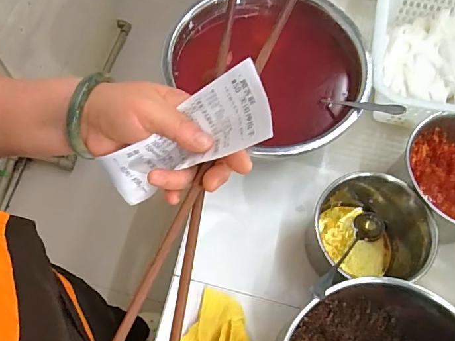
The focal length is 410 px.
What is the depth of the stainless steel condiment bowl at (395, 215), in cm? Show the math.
Opposite edges: (305, 233), (438, 233)
Actual span ≈ 17.0 cm
Span in pixels = 438 - 305 = 133 px
Depth = focal length · actual span / span in pixels = 410 · 17.0 / 133 = 52.4 cm
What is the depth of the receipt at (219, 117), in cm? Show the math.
Opposite edges: (115, 188), (266, 94)
Actual span ≈ 13.5 cm
Span in pixels = √((266 - 115)² + (188 - 94)²) = 178 px
Depth = focal length · actual span / span in pixels = 410 · 13.5 / 178 = 31.1 cm
